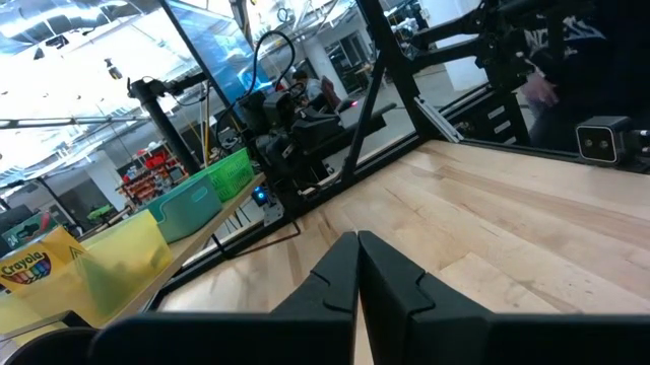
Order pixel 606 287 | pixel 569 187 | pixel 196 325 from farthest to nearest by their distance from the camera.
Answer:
pixel 569 187, pixel 606 287, pixel 196 325

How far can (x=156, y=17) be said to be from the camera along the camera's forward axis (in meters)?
4.090

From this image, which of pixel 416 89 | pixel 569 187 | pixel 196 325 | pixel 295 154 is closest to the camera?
pixel 196 325

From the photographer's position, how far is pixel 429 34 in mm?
860

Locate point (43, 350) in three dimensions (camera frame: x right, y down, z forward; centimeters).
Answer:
(-20.6, 11.9, 23.6)

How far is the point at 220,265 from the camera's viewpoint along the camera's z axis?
74.1 cm

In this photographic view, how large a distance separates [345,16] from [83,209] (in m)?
4.422

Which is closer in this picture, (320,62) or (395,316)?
(395,316)

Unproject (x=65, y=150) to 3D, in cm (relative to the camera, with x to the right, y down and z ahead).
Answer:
(-334.6, -45.1, 414.7)

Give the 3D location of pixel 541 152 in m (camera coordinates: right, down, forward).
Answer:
(0.313, -0.049, 0.477)

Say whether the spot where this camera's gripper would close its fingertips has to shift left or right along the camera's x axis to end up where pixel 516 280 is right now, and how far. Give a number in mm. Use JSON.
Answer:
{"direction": "right", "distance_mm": 164}

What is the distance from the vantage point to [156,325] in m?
0.034

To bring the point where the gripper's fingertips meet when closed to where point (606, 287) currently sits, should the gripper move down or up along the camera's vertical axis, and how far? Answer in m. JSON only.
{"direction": "down", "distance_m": 0.060}

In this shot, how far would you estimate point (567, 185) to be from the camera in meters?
0.385

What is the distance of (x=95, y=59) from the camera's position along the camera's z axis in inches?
155.92

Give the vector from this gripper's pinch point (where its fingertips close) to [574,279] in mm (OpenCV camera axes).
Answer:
(196, 59, 163)

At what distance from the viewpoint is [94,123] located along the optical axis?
13.732ft

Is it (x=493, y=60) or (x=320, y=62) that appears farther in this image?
(x=320, y=62)

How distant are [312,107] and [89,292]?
0.450 meters

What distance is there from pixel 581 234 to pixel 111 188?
207.72 inches

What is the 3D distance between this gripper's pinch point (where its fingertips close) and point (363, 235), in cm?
0.9

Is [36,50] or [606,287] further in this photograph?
[36,50]

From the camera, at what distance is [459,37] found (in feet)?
3.014

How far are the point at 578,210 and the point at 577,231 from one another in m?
0.036

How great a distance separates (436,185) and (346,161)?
0.261m

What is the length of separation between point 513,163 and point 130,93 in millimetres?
1200

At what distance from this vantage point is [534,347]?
0.035 metres
